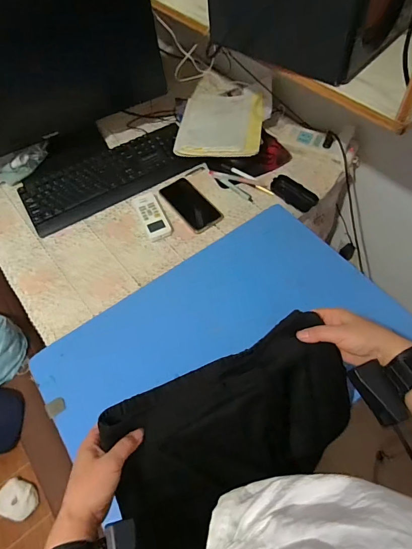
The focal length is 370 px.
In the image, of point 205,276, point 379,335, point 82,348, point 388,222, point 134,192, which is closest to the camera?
point 379,335

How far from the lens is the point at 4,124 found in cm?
88.9

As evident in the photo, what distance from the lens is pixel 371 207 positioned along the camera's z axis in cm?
102.5

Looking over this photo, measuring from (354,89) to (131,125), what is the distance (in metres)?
0.67

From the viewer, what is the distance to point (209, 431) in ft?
1.66

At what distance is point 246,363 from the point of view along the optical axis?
0.49 m

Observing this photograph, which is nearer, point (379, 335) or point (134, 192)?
point (379, 335)

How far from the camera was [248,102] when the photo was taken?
100.8 cm

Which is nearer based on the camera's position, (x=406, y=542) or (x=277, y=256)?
(x=406, y=542)

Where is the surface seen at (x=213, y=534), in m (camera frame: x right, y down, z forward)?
(0.007, 0.244, 0.348)

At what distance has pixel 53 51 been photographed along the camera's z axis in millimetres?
837

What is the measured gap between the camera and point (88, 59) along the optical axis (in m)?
0.87

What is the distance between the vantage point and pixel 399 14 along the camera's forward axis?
549 millimetres

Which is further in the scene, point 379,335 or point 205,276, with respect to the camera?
point 205,276

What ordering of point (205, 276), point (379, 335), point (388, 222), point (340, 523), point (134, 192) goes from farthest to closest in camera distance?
1. point (388, 222)
2. point (134, 192)
3. point (205, 276)
4. point (379, 335)
5. point (340, 523)

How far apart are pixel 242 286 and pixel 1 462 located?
75.3cm

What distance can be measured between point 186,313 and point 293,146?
1.666ft

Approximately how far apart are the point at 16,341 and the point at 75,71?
72.8 centimetres

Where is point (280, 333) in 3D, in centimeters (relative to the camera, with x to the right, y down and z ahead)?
(9.9, 7.8, 48.8)

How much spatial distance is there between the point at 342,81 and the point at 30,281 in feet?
2.28

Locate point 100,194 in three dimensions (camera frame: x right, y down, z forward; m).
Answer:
(-0.254, -0.192, 0.888)

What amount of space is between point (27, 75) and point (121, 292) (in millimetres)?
556

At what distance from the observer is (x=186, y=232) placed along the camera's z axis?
32.64 inches
